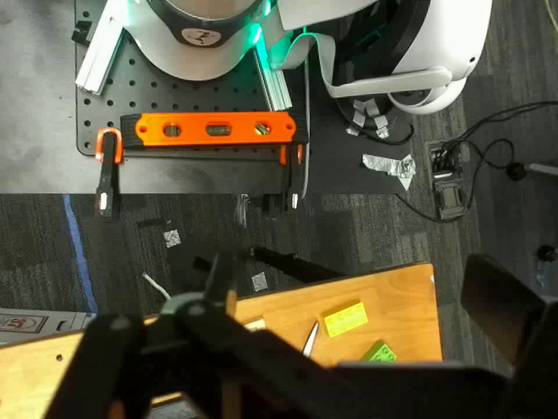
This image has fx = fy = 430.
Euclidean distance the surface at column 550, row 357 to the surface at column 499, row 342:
5.0 cm
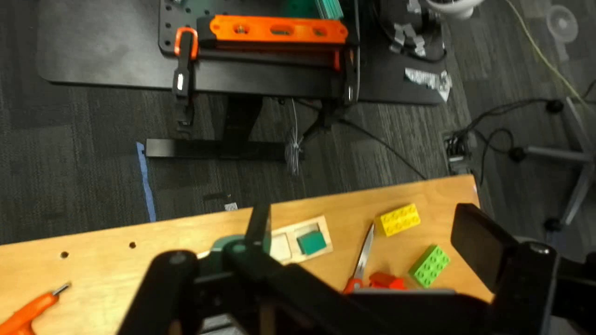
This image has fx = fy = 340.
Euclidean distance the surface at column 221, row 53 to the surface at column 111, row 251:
30.3 cm
